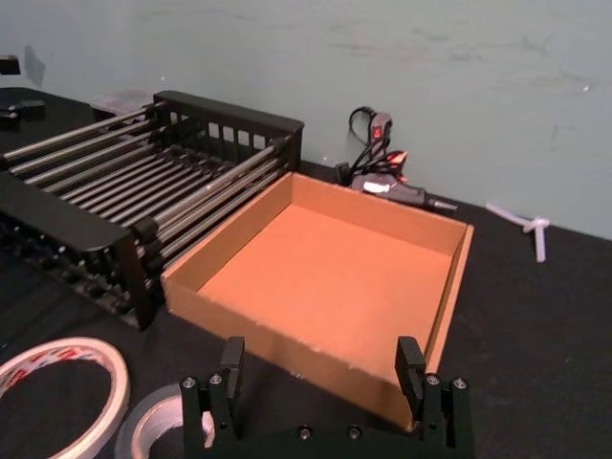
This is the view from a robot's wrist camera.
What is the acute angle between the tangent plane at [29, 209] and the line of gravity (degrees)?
87

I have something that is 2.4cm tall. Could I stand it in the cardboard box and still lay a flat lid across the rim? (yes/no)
Yes.

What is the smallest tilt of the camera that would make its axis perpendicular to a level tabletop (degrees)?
55

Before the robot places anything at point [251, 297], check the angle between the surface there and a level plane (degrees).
1

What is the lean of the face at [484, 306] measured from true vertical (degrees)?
90

